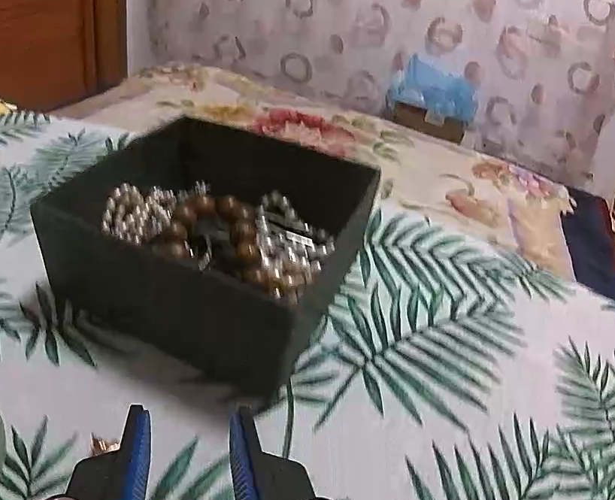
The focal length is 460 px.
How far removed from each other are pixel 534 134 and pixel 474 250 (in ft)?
6.159

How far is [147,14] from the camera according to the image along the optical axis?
6.740ft

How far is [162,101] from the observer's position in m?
1.164

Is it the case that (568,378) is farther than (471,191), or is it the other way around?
(471,191)

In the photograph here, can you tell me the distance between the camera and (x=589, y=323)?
0.906 ft

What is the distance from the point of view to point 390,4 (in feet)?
5.915

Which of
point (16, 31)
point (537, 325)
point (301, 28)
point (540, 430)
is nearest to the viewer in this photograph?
point (540, 430)

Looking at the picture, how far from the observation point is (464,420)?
0.648 ft

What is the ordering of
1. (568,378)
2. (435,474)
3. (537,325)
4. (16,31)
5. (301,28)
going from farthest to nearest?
(301,28) > (16,31) > (537,325) > (568,378) > (435,474)

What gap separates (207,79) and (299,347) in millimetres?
1333

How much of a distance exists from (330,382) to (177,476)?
0.080 m

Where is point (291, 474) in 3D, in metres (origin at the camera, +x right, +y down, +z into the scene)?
(-0.002, 0.047, 0.090)

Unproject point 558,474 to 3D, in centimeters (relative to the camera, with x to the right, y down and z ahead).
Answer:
(12.8, 9.8, 18.0)

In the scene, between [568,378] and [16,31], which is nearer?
[568,378]

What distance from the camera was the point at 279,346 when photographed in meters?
0.163

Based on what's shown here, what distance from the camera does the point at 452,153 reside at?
127.5 centimetres

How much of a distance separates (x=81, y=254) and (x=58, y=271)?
2.7 centimetres

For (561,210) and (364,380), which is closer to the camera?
(364,380)

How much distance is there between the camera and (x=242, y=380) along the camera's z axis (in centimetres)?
18.3

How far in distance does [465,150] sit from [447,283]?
1.138m

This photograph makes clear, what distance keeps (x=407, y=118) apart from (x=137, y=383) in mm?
1809

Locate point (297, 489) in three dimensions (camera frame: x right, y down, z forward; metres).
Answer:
(0.000, 0.048, 0.085)

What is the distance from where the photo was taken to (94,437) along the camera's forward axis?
0.155m
